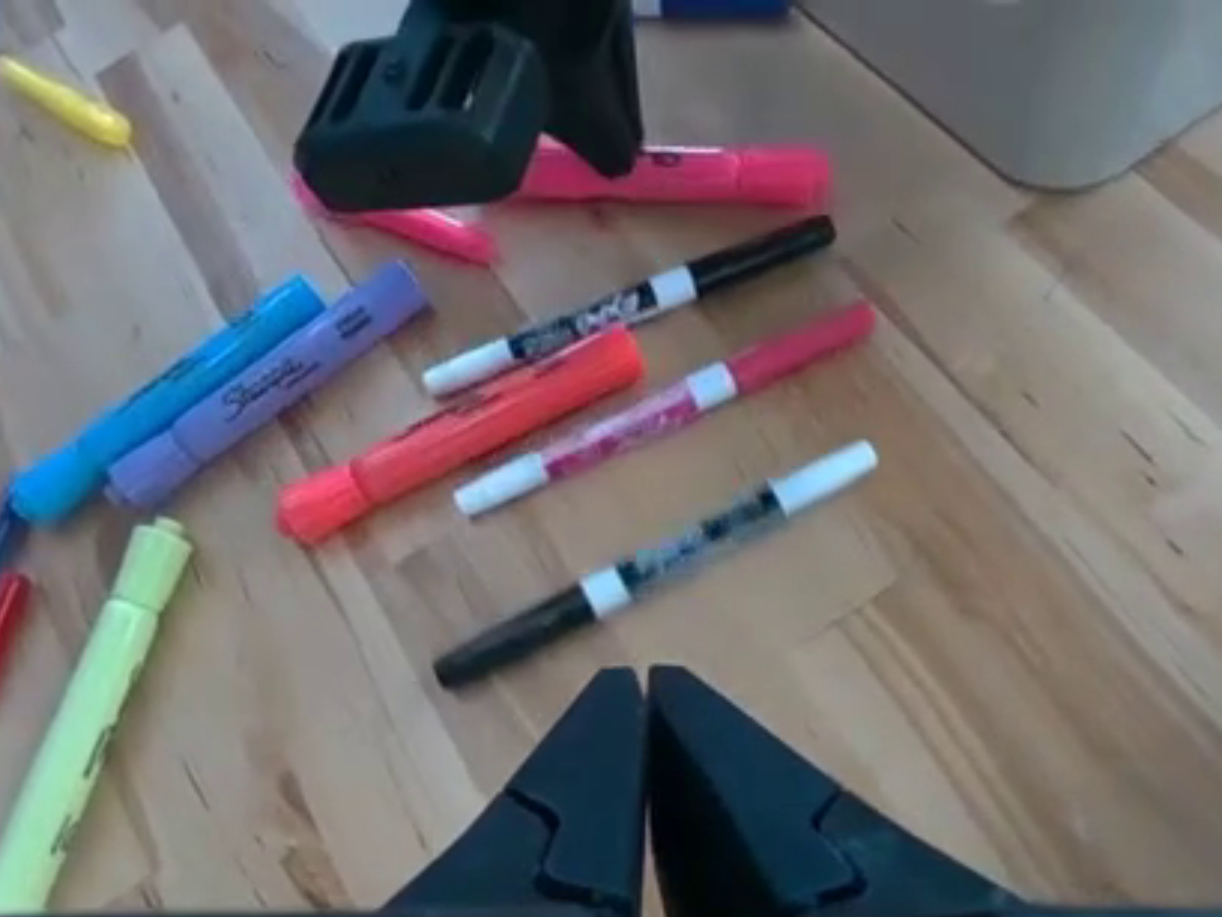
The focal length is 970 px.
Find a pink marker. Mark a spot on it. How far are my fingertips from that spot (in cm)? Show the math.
Where the fingertips would meet: pixel (653, 704), depth ≈ 10.9 cm
Pink marker: pixel (790, 353), depth ≈ 29.1 cm
Forward = object depth - fingertip depth = 29.1 - 10.9 = 18.2 cm
Right of the fingertips ≈ 5.9 cm
Down from the fingertips ≈ -7.4 cm
Total distance = √(forward² + right² + down²) = √(18.2² + 5.9² + (-7.4)²) = 20.5 cm
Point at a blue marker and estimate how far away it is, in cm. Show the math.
Position in the image: (58, 482)
Edge pixels: (18, 515), (308, 283)
Apparent size = √((308 - 18)² + (515 - 283)²) = 371 px
True size ≈ 11.9 cm
Distance = focal length × true size / apparent size = 970 × 11.9 / 371 = 31.1 cm
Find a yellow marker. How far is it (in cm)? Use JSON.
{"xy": [19, 876], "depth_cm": 26.4}
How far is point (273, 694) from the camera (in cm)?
28.5
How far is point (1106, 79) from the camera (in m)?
0.253
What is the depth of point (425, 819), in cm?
26.2
